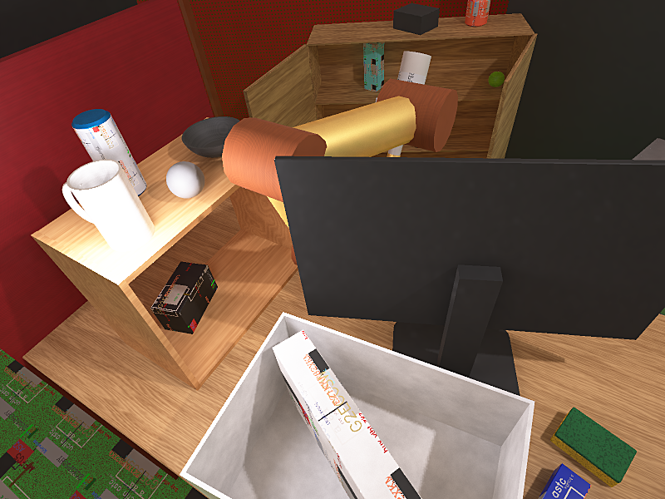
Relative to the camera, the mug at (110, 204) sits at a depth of 50.8 cm.
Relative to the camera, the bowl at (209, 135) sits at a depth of 74.5 cm.
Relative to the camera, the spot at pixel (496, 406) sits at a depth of 55.8 cm.
